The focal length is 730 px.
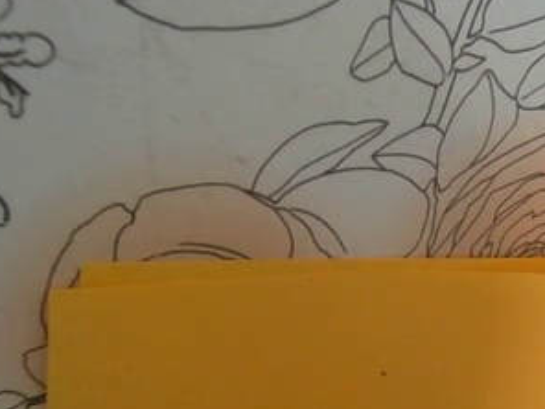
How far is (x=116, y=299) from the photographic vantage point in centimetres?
6.3

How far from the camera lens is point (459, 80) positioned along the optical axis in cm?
7.0

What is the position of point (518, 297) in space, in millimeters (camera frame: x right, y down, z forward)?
(28, 10, 79)

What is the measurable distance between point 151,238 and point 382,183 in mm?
23

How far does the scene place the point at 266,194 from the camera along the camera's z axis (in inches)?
2.62

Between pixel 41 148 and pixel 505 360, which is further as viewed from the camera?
pixel 505 360

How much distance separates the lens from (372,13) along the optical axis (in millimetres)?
64

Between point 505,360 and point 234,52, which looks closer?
point 234,52

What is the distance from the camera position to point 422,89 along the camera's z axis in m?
0.07

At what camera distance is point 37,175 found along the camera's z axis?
5.8cm

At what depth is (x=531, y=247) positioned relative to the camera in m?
0.08

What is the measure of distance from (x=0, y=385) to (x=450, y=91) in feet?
0.16

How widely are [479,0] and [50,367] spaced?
5.1 cm

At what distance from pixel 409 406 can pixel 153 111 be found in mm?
43

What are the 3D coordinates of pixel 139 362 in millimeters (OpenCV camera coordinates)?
(-12, 14, 66)

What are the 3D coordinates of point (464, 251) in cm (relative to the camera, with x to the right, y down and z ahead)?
(2.1, 0.5, 7.9)

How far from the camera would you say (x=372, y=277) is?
2.81 inches

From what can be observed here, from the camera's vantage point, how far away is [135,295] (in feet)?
0.21

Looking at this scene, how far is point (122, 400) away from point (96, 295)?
11 mm

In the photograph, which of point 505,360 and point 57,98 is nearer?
point 57,98
